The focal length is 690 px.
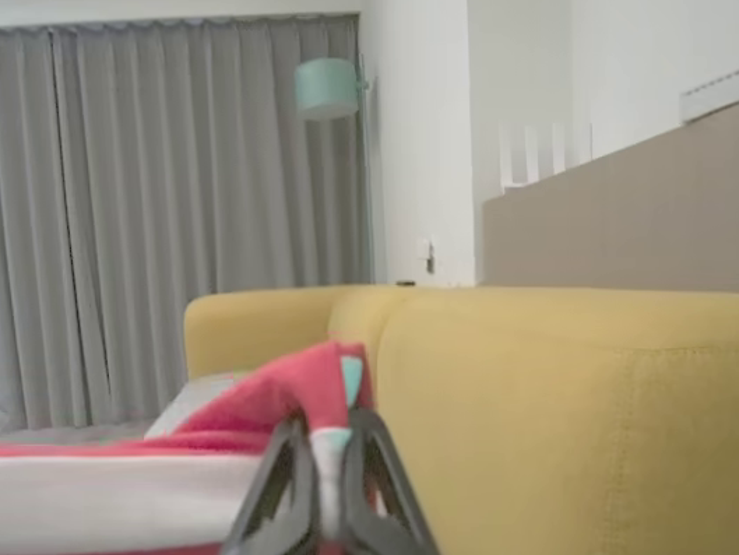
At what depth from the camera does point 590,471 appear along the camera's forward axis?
55.1 centimetres

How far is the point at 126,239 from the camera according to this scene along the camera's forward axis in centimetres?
359.5

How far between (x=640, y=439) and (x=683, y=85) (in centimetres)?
109.9

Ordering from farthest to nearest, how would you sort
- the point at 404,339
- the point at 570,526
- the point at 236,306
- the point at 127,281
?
1. the point at 127,281
2. the point at 236,306
3. the point at 404,339
4. the point at 570,526

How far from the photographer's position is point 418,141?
8.199 feet

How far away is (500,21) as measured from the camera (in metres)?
1.887

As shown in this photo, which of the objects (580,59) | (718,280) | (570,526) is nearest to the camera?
(570,526)

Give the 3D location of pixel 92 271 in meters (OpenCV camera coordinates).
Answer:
(-1.447, -0.030, 3.565)

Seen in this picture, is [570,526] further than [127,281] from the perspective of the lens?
No

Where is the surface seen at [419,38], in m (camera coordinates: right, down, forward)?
(0.160, -0.782, 2.445)

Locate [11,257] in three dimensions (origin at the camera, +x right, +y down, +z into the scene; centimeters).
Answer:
(-185.1, -10.5, 350.5)

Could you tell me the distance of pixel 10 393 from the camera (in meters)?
3.482

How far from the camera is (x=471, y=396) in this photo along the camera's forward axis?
0.837 meters

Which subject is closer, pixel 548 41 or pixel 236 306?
pixel 548 41

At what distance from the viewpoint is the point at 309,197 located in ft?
12.270

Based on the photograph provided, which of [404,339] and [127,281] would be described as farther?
[127,281]

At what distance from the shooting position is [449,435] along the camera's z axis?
926 mm

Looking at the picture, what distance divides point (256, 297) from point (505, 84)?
1441 millimetres

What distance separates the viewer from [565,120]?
1903 millimetres

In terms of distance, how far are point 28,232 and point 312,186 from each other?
1487 mm

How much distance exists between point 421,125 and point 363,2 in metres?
1.486

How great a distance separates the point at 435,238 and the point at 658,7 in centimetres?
95.2

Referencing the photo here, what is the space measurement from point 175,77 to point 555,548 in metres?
3.515
